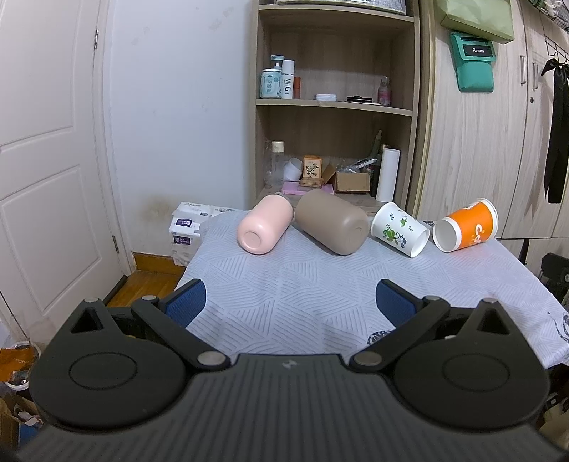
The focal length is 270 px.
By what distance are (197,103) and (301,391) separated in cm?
120.4

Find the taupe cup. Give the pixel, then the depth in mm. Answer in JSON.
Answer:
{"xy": [330, 221], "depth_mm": 374}

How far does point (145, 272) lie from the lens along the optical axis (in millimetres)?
1441

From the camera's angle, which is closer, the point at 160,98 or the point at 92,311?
the point at 92,311

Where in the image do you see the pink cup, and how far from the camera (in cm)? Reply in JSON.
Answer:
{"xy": [263, 225], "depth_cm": 36.3}

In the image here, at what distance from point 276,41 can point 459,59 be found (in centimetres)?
65.5

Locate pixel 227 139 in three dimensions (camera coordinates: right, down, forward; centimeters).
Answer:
(-24.7, -39.5, 108.9)

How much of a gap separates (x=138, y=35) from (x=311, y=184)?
1107 mm

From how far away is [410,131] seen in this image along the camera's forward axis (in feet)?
2.224

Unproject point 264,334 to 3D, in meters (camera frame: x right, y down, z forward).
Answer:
(-0.020, 0.103, 0.250)

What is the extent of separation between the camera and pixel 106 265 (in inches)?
47.48

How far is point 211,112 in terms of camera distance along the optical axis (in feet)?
3.417

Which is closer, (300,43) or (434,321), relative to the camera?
(434,321)

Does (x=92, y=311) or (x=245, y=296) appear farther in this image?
(x=245, y=296)

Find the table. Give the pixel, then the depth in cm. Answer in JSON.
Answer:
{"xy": [284, 284], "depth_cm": 32.6}

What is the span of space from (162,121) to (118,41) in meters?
0.533

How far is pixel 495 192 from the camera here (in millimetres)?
651

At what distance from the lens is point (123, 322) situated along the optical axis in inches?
3.18

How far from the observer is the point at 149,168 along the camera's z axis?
1172 millimetres

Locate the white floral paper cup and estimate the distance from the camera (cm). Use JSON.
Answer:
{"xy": [400, 229], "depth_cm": 37.9}

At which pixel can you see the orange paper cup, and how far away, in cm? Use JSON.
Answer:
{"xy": [467, 225], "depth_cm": 37.7}

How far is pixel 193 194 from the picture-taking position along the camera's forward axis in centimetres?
121.7
